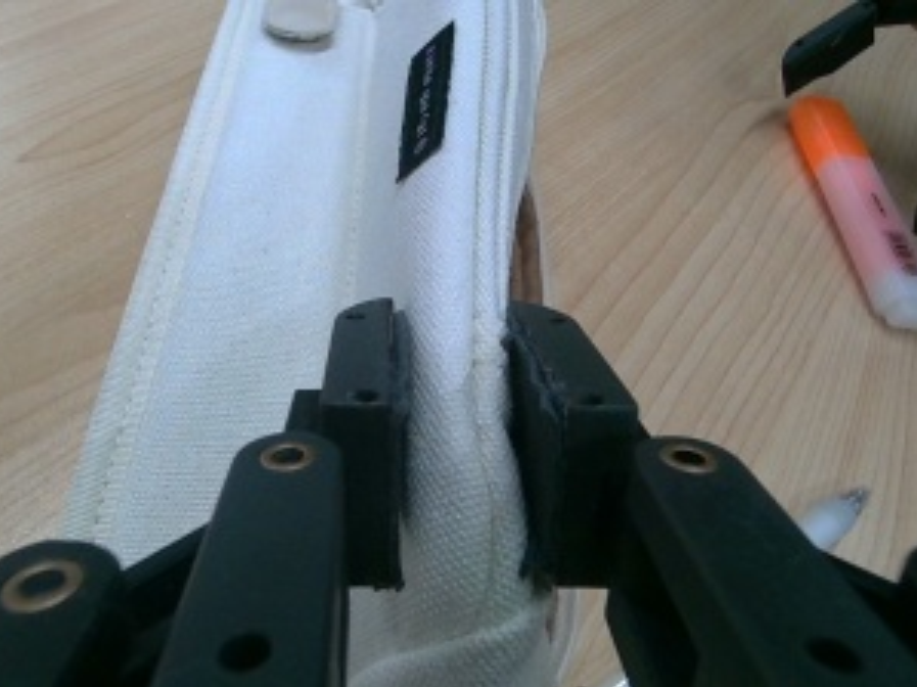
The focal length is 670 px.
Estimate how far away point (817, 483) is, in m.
0.211
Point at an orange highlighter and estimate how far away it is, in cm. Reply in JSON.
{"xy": [906, 299], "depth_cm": 25.0}
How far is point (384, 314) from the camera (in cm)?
10.6
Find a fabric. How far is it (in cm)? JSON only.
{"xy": [295, 234], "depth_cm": 19.9}
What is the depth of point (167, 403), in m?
0.170
